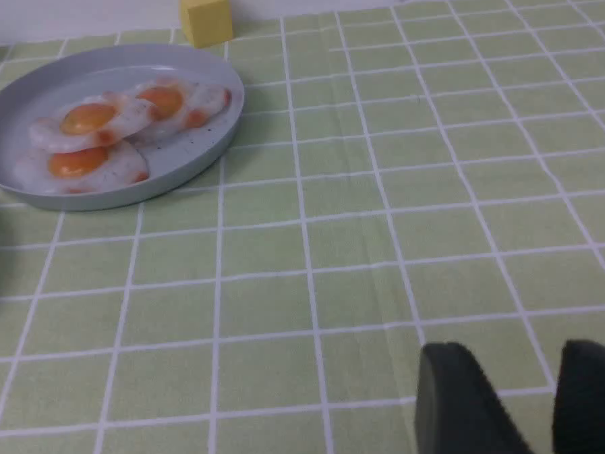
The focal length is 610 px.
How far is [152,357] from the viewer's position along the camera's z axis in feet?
0.924

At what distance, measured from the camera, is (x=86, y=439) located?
25.3 centimetres

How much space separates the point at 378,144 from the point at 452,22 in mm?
179

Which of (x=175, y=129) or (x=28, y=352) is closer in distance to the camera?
(x=28, y=352)

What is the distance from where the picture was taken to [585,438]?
0.102 metres

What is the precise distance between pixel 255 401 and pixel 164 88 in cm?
26.7

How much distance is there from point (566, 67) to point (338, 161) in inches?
7.46

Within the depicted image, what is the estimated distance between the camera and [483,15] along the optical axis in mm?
518

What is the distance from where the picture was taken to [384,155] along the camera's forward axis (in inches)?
15.21

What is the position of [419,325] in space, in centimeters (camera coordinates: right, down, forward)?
(5.4, 4.6, 28.7)

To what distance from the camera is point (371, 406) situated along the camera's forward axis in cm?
25.8

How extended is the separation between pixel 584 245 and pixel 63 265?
0.274m

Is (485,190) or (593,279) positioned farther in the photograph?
(485,190)

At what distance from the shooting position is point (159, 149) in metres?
0.403

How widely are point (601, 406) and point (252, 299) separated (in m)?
0.219

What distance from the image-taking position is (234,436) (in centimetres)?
25.0

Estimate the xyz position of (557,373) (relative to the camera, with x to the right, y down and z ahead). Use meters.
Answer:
(0.107, 0.062, 0.265)

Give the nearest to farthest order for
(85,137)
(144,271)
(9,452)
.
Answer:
1. (9,452)
2. (144,271)
3. (85,137)

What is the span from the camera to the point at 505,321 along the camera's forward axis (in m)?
0.287

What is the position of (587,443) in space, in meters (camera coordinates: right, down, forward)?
(0.046, 0.035, 0.102)

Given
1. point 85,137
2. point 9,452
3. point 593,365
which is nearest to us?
point 593,365

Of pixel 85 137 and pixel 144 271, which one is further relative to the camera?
pixel 85 137

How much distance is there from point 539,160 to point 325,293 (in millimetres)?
162
